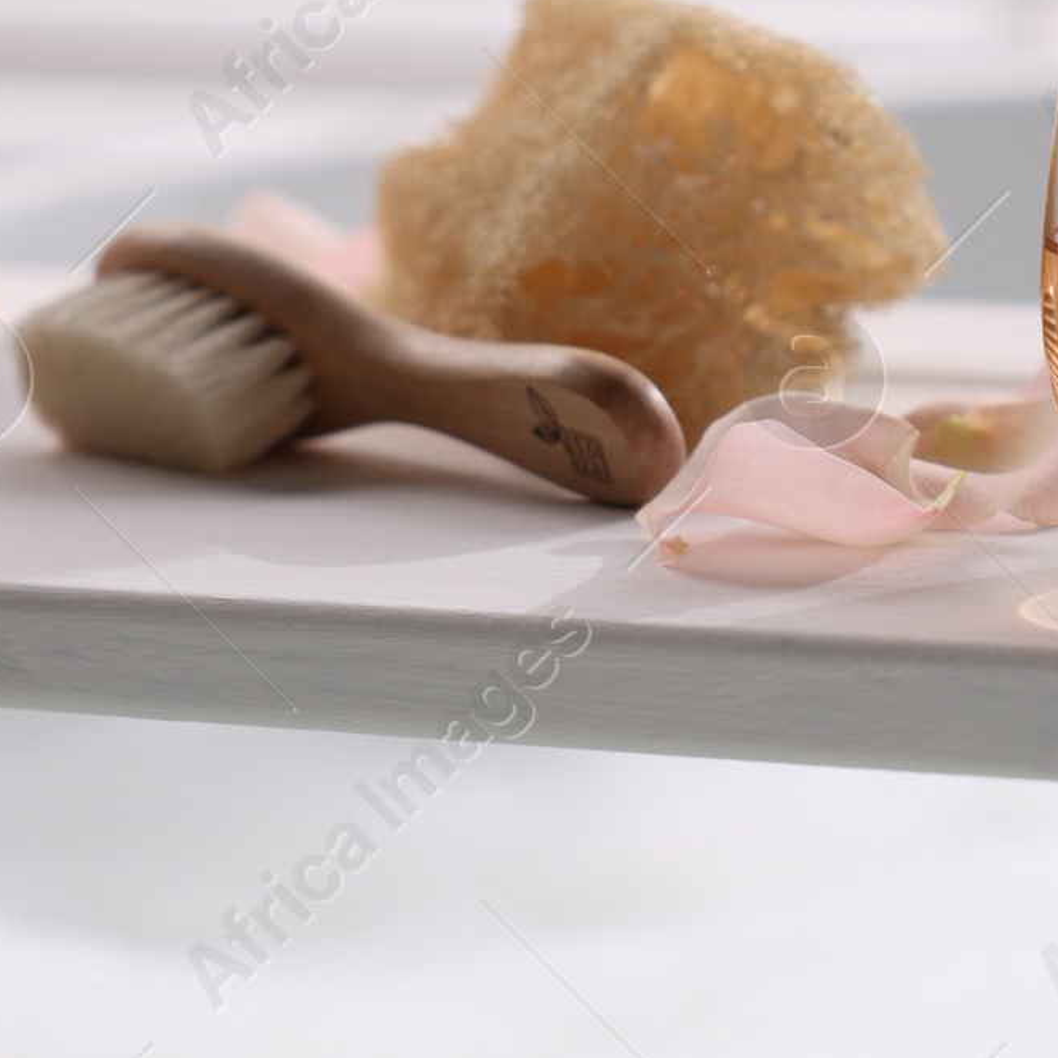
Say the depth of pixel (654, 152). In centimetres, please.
98.6
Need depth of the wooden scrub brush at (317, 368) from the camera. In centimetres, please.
97.2
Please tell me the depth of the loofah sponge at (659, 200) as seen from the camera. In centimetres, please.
98.8
